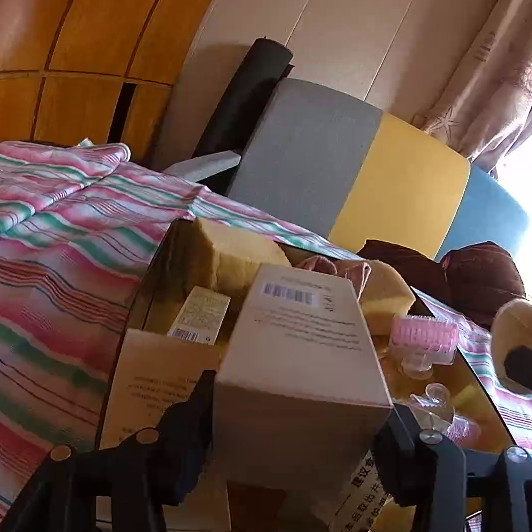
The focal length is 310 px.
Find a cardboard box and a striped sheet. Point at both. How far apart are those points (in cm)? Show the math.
Cardboard box: at (301, 397), depth ≈ 7.4 cm
Striped sheet: at (67, 241), depth ≈ 24.1 cm
Difference in the image plane ≈ 23.1 cm
Depth difference = 24.1 − 7.4 = 16.7 cm
Total distance = √(difference in the image plane² + depth difference²) = √(23.1² + 16.7²) = 28.5 cm
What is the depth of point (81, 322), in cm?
19.1
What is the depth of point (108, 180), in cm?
39.8
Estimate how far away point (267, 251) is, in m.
0.26
